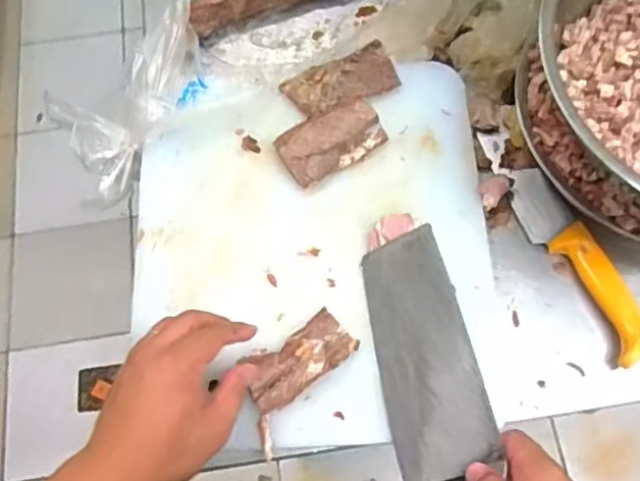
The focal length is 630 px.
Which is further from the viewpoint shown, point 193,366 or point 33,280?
point 33,280

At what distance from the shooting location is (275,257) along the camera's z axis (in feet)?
1.999

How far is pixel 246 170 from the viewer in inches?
25.36

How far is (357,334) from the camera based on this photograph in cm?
57.7

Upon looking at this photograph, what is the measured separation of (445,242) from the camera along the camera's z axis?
60.5 centimetres

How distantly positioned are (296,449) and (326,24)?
47.9 cm

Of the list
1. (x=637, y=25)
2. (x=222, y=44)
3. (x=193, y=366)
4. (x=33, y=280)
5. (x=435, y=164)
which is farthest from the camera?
(x=33, y=280)

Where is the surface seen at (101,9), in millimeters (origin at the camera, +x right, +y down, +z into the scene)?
(-649, -685, 1856)

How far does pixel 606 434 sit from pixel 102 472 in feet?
4.003

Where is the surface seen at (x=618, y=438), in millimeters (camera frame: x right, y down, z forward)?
(638, 424, 1338)

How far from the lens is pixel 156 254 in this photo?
61.7cm

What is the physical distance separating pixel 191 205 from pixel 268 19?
264mm

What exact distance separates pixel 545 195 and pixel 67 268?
1273 mm

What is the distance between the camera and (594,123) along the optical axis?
1.708ft

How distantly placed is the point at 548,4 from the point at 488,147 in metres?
0.190

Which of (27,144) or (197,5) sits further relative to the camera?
(27,144)

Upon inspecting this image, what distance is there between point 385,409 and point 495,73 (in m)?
0.370

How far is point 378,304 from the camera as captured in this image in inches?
22.95

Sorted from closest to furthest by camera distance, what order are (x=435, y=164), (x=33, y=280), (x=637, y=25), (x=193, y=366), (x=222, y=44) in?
1. (x=193, y=366)
2. (x=637, y=25)
3. (x=435, y=164)
4. (x=222, y=44)
5. (x=33, y=280)

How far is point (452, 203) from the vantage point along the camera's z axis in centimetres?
61.9

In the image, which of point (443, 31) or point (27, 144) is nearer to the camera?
point (443, 31)

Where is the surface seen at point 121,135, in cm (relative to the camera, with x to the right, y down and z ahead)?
(-20.8, -11.0, 65.5)

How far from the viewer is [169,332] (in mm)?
489
